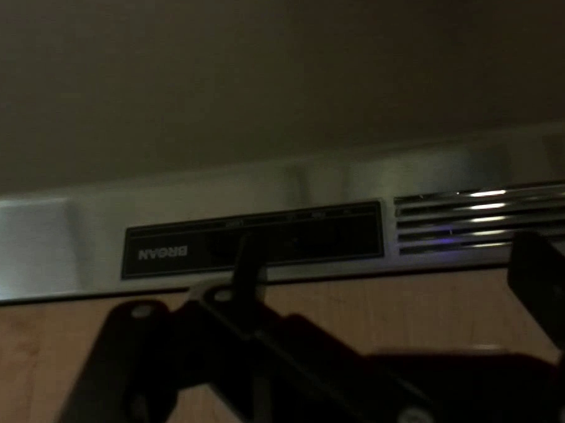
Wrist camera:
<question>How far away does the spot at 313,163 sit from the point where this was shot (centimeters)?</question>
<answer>approximately 24.1 cm</answer>
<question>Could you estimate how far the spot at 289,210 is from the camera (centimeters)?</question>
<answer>approximately 23.8 cm</answer>
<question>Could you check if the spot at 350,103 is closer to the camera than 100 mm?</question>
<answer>no</answer>
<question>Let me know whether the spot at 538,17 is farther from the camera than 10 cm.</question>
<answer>yes</answer>
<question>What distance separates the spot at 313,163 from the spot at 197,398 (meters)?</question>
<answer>approximately 0.129 m</answer>
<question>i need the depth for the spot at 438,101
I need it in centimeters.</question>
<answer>approximately 20.9 cm</answer>
